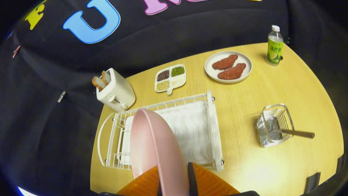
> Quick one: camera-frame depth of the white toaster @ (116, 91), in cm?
52
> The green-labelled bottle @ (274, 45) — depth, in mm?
348
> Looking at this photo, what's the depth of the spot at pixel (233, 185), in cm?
25
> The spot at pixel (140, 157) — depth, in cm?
21
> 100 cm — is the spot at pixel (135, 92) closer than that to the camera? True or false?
true
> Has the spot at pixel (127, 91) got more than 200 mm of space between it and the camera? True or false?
true
